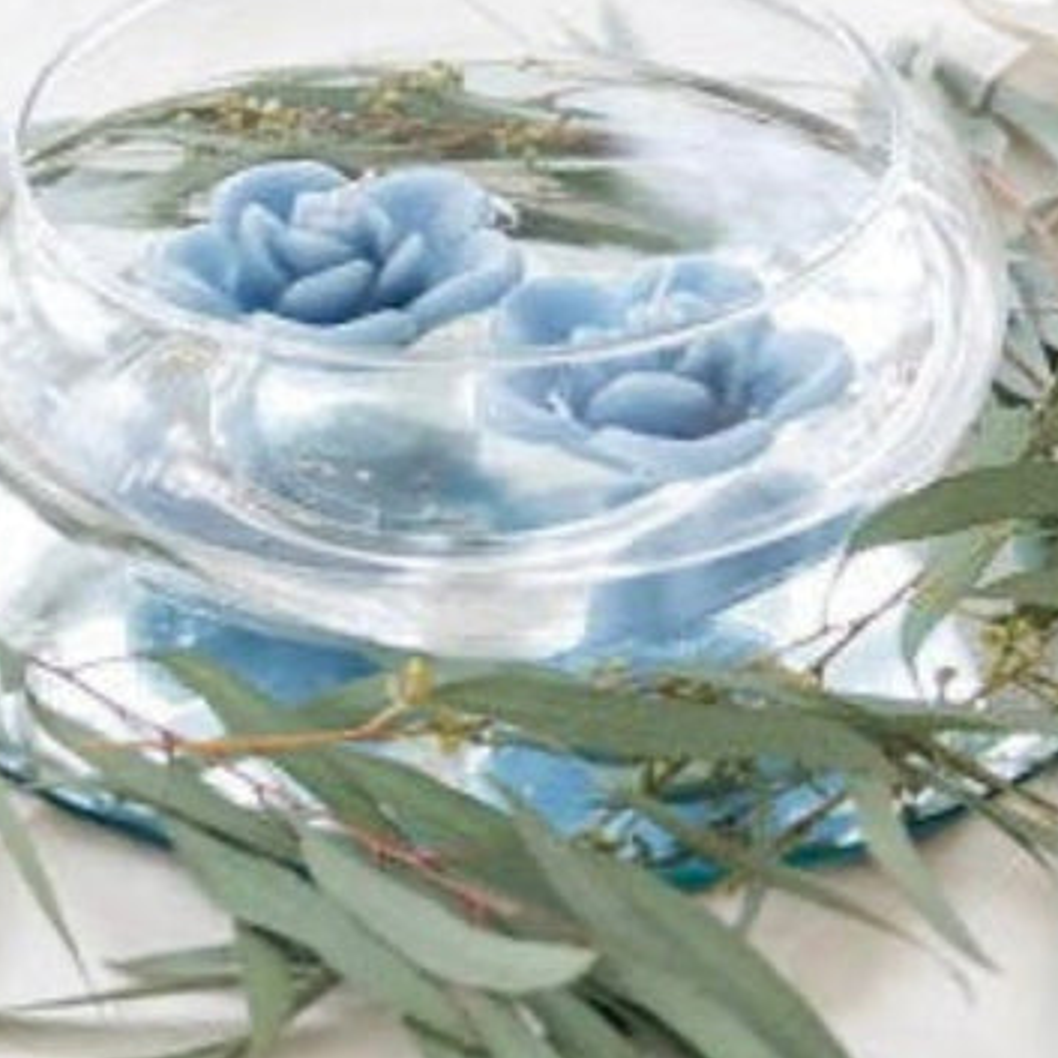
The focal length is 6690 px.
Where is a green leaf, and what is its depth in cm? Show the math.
Pixel: (657, 723)
Opposite edges: (436, 693), (879, 753)
Apparent size = √((879 − 436)² + (753 − 693)²) = 447 px
Actual size ≈ 8.6 cm
Distance from the camera = focal length × actual size ÷ apparent size = 6690 × 8.6 ÷ 447 = 128.7 cm
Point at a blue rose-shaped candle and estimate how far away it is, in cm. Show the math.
Pixel: (343, 253)
Opposite edges: (154, 259), (517, 250)
Apparent size = √((517 − 154)² + (259 − 250)²) = 363 px
Actual size ≈ 7.6 cm
Distance from the camera = focal length × actual size ÷ apparent size = 6690 × 7.6 ÷ 363 = 140.1 cm
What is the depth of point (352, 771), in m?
1.283
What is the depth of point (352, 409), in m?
1.348
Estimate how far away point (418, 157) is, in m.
1.461
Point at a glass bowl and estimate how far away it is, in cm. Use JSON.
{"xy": [448, 304], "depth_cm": 138.1}
